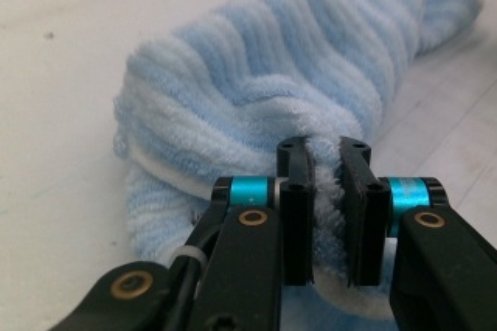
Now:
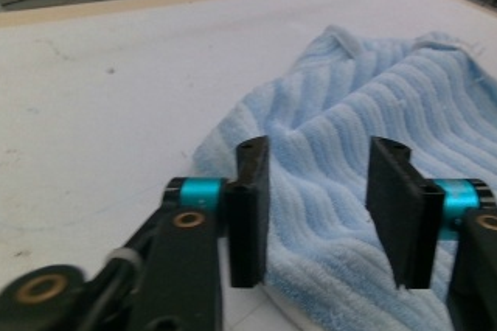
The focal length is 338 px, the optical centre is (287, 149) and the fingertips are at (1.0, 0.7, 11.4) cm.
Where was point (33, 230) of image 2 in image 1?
out of view
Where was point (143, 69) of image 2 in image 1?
[88, 30]
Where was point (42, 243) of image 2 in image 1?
out of view
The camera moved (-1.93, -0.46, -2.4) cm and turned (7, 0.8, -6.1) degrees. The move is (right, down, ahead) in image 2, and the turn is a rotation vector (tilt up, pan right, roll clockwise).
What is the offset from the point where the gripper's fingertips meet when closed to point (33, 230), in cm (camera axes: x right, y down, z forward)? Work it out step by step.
In image 1: out of view, so can't triangulate
Estimated depth: about 14.7 cm
Right of the camera: about -11.2 cm
Down from the camera: about 3.6 cm
From the fingertips = (right, down, depth) - fingertips = (-11.2, 3.6, 14.7) - (1.0, 0.7, 11.4) = (-12.2, 2.9, 3.3) cm
Between the fingers? no
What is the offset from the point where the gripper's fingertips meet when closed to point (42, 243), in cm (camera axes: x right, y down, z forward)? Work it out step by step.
In image 1: out of view, so can't triangulate
Estimated depth: about 14.3 cm
Right of the camera = (x - centre x) * depth / focal length = (42 - 287) * 14.3 / 338 = -10.4 cm
Down from the camera = (y - centre y) * depth / focal length = (243 - 149) * 14.3 / 338 = 4.0 cm
From the fingertips = (right, down, depth) - fingertips = (-10.4, 4.0, 14.3) - (1.0, 0.7, 11.4) = (-11.4, 3.3, 2.9) cm
Between the fingers? no
